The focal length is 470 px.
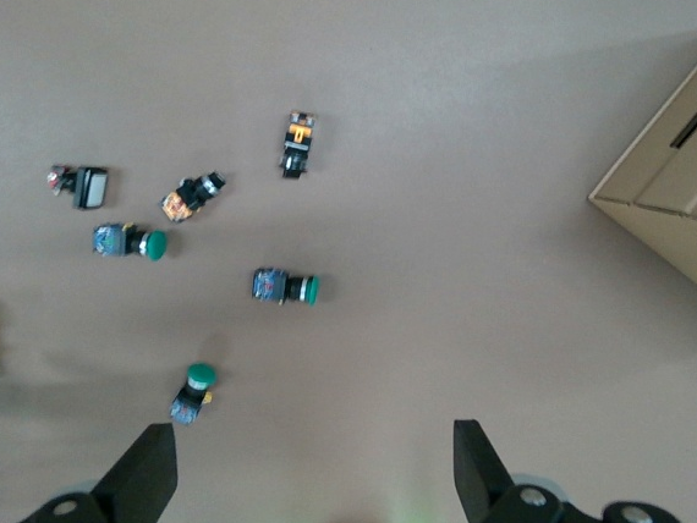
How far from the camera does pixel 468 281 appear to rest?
0.605m

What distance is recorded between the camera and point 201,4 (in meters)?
0.530

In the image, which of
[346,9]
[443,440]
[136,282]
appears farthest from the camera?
[443,440]

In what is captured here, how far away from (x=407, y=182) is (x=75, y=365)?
50.6cm

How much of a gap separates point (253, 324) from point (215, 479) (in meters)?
0.247

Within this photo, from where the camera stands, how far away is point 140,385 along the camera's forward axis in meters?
0.642

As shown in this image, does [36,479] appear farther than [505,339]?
Yes

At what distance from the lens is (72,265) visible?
0.603m

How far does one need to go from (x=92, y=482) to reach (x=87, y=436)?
7.4 cm

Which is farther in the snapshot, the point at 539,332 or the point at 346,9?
the point at 539,332

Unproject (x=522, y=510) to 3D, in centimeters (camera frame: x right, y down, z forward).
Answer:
(3.7, 5.3, 10.1)

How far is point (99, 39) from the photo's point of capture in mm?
540

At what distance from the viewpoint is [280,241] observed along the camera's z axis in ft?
1.947

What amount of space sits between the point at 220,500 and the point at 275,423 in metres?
0.153

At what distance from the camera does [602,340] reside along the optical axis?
622mm

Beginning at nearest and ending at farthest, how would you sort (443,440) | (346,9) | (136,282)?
(346,9) < (136,282) < (443,440)

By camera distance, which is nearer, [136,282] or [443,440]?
[136,282]

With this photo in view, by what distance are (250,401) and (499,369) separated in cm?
34.0

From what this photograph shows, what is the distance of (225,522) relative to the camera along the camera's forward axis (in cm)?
69.4

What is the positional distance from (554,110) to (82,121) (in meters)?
0.562

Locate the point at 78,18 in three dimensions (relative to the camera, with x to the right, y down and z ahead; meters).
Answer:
(-0.310, -0.279, 0.535)

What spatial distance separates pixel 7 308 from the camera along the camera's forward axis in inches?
24.30

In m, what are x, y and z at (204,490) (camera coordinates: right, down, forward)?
(-0.208, 0.331, 0.681)
